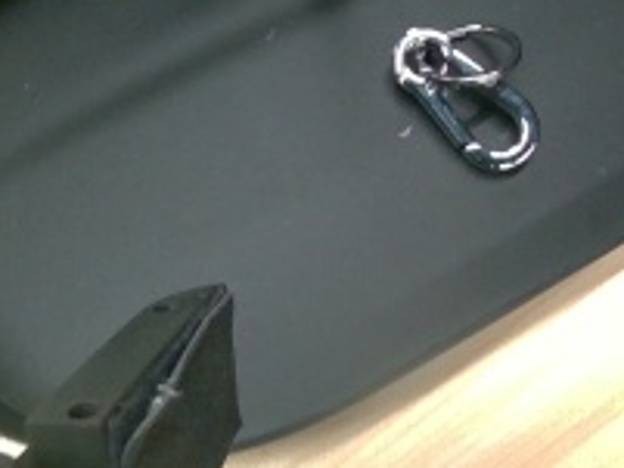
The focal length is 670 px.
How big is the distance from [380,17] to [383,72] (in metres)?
0.018

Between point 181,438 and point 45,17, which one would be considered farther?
point 45,17

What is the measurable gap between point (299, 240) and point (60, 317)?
64mm

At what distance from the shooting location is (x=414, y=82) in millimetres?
195

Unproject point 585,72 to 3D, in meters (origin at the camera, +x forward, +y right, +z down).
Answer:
(0.199, 0.083, -0.049)

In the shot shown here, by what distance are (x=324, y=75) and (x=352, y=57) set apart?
10mm

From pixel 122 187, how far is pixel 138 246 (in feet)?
0.056

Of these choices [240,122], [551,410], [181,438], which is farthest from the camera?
[240,122]

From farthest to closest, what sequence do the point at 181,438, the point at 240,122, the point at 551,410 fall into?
the point at 240,122 → the point at 551,410 → the point at 181,438

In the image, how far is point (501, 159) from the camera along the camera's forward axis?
0.188 metres

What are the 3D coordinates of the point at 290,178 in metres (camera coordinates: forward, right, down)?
(0.189, -0.005, -0.015)

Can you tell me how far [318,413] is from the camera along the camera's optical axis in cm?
16.8

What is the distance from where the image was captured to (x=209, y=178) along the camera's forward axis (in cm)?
18.9

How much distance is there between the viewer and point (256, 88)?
19.7cm

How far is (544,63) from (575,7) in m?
0.023

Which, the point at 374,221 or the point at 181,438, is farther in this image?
the point at 374,221

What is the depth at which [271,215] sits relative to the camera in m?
0.186

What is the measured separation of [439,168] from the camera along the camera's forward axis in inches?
7.49

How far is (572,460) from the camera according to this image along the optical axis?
16.8 cm

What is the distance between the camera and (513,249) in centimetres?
18.3

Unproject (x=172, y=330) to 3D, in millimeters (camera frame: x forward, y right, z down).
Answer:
(87, -17, 12)

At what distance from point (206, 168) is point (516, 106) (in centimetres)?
9.0

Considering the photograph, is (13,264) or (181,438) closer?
(181,438)
